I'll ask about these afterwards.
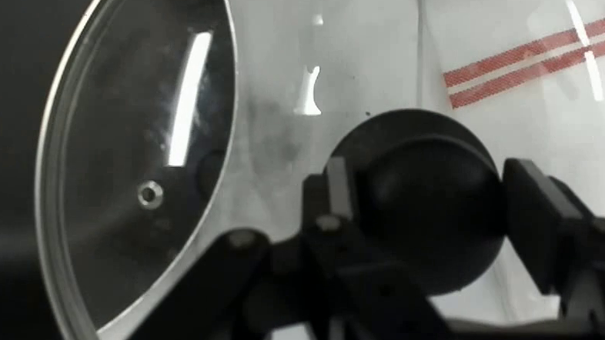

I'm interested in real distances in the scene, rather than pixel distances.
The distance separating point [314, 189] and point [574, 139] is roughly 291 millimetres.
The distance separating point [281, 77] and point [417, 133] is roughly 188 millimetres.
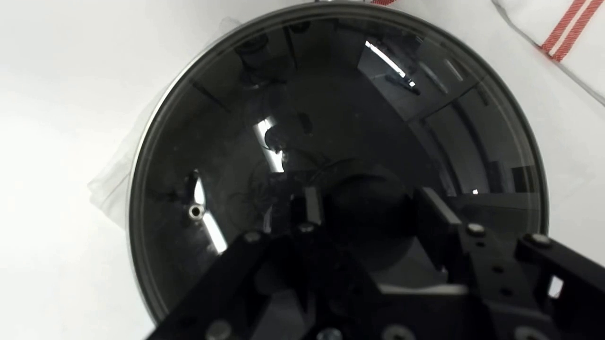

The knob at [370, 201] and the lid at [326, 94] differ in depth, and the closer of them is the knob.
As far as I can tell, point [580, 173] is 338 millimetres from the camera.
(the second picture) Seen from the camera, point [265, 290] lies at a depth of 116 millimetres.
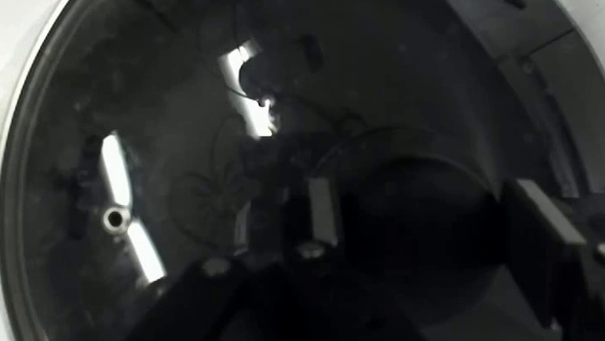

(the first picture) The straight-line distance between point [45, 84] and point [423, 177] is 248 millimetres.
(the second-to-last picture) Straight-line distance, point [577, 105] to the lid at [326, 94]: 279 millimetres.
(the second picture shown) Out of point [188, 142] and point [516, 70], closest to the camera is point [188, 142].
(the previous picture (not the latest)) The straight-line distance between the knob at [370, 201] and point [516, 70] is 269 millimetres.
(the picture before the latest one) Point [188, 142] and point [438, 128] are 158 millimetres apart.
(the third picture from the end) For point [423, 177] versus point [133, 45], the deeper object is point [133, 45].
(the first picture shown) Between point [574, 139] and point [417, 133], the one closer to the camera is point [417, 133].
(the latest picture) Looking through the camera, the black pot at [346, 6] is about 216 millimetres away.
